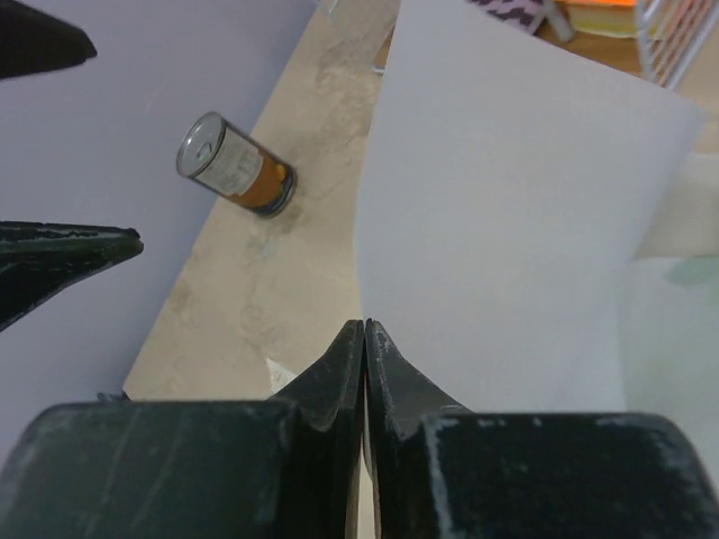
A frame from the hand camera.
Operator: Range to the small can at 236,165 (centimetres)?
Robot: approx. 44.8 cm
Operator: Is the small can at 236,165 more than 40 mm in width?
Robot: yes
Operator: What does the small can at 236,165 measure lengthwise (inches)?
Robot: approx. 5.0 in
